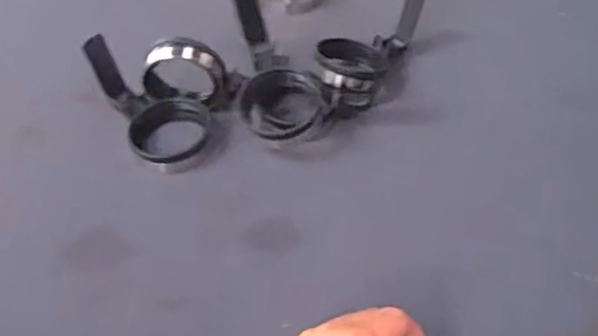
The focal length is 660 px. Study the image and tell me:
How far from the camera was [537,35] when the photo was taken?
672 millimetres

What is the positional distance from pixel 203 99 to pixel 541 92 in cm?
32.0

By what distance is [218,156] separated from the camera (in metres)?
0.58

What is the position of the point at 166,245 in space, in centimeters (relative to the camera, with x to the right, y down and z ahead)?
(-10.5, 6.1, 53.6)

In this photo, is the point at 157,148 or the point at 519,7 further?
the point at 519,7

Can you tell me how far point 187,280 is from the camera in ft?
1.70

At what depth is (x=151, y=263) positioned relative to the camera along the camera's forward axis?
0.53 meters

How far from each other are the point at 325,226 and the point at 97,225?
0.593 feet

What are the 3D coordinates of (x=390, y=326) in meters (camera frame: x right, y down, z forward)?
(0.056, 0.097, 0.405)

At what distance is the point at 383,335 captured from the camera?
399 millimetres

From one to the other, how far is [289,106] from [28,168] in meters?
0.23

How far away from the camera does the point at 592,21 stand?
679 mm

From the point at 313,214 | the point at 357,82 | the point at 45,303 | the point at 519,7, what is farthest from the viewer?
the point at 519,7

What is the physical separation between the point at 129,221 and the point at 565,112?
39.5 cm

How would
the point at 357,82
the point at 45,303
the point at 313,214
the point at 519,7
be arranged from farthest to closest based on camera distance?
the point at 519,7
the point at 357,82
the point at 313,214
the point at 45,303

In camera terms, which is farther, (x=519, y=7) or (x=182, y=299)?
(x=519, y=7)

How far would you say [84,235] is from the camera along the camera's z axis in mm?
532

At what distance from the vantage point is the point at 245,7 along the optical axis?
556 mm

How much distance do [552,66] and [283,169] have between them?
0.29 m

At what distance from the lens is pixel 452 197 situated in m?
0.54

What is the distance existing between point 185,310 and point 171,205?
0.312ft

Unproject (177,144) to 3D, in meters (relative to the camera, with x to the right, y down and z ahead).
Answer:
(-0.105, -0.020, 0.585)
